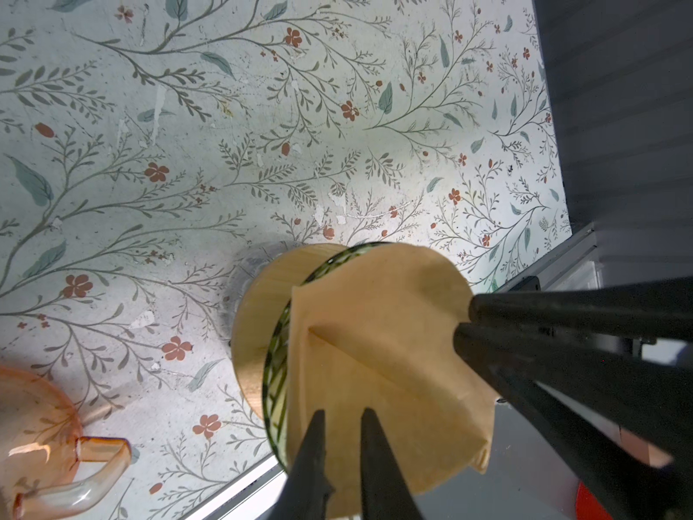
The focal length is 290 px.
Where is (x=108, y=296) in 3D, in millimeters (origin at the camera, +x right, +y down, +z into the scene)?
(-165, 24, 200)

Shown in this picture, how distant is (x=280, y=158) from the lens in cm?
25.7

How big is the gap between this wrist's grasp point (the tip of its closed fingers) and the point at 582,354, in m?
0.07

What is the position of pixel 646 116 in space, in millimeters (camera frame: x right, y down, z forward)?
(447, -200, 441)

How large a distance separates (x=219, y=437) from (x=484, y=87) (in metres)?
0.47

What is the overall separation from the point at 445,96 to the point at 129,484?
45.8 cm

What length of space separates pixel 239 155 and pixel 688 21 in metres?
0.59

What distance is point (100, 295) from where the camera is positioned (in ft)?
0.65

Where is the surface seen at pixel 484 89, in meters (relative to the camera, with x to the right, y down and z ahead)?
(0.183, -0.211, 0.389)

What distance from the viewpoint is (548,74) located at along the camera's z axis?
52.1 centimetres

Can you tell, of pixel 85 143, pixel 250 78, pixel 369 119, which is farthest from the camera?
pixel 369 119

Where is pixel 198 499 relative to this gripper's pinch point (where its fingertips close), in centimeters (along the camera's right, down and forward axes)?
(-11.5, 12.6, 13.5)

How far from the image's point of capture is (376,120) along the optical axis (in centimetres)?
30.6

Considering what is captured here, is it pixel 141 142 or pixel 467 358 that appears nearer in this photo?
pixel 467 358

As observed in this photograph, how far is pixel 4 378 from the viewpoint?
169 millimetres

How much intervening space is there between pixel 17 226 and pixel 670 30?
724 mm

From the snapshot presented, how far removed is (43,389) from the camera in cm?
17.9

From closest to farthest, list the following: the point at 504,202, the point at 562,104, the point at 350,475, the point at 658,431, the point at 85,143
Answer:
the point at 658,431
the point at 350,475
the point at 85,143
the point at 504,202
the point at 562,104

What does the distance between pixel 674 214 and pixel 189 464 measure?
698mm

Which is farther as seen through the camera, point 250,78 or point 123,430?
point 250,78

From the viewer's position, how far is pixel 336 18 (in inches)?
11.10

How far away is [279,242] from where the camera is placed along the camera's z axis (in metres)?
0.26

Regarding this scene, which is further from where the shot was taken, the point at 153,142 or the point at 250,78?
the point at 250,78

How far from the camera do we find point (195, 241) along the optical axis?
22.6 cm

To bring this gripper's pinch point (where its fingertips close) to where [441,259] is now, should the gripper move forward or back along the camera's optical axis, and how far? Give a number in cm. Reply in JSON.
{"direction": "forward", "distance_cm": 2.2}

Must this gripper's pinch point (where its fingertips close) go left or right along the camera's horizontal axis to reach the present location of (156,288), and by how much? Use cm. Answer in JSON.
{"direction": "left", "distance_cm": 13.8}

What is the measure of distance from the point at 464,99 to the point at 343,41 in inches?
6.90
